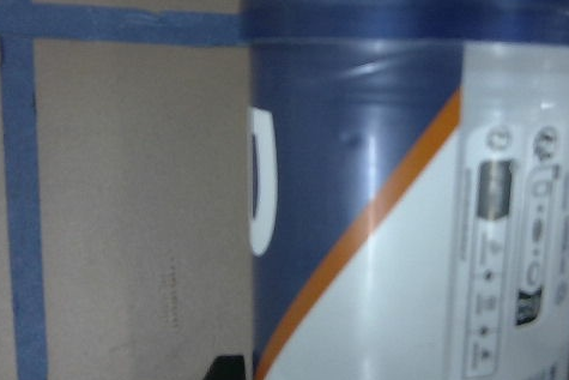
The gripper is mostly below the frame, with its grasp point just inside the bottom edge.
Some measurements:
> Looking at the wrist feed, should the fingers be moved up or down to point at the bucket located at (424,103)?
up
> the depth at the bucket located at (424,103)? Give it in m. Just the number.
0.089
